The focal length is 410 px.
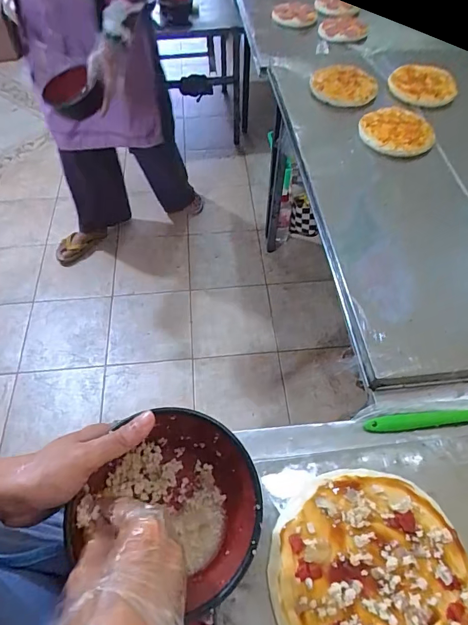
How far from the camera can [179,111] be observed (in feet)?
6.487

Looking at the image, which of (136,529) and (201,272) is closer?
(136,529)

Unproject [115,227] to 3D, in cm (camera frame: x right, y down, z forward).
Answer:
(-47.4, -34.2, 165.0)

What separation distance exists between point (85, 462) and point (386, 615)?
322 millimetres

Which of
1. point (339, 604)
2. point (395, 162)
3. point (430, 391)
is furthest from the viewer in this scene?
point (395, 162)

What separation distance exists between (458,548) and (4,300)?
1.605 m

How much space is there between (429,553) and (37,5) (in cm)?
148.5

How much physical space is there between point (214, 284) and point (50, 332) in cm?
63.4

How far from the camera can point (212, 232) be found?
168.4 centimetres

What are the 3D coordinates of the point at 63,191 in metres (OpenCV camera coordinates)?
(-0.752, -0.532, 1.812)

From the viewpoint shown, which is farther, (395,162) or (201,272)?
(201,272)

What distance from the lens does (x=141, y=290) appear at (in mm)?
1596

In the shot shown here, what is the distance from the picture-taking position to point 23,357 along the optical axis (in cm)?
144.3

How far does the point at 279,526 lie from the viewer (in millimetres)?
436

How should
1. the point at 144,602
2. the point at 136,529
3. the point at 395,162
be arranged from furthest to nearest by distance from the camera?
the point at 395,162 > the point at 136,529 > the point at 144,602

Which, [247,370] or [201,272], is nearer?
[247,370]

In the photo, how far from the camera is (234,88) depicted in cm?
175.1

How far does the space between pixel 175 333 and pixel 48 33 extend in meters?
0.981

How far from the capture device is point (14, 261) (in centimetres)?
167.2

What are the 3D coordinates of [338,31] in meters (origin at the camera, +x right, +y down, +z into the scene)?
(0.291, -0.780, 1.141)

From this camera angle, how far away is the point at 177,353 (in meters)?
1.424

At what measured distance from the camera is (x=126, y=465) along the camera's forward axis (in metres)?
0.362

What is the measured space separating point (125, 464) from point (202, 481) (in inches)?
2.76
